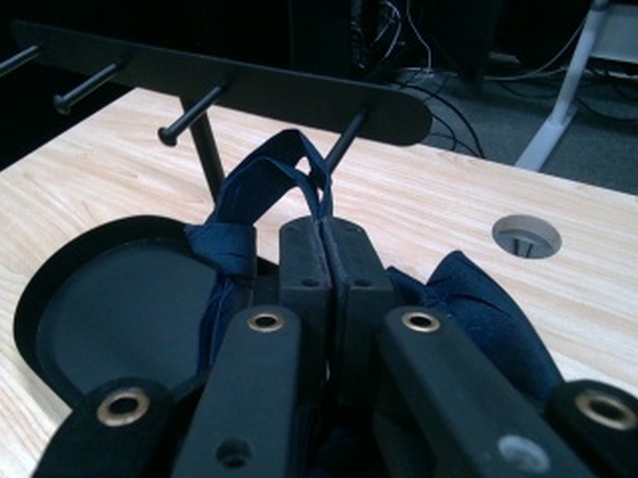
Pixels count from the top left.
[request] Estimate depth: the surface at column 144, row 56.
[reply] roughly 7.9 inches
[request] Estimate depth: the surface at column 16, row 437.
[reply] roughly 10.5 inches
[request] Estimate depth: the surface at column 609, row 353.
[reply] roughly 11.2 inches
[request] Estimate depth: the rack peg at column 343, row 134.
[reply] roughly 6.3 inches
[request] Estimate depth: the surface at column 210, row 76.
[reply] roughly 7.5 inches
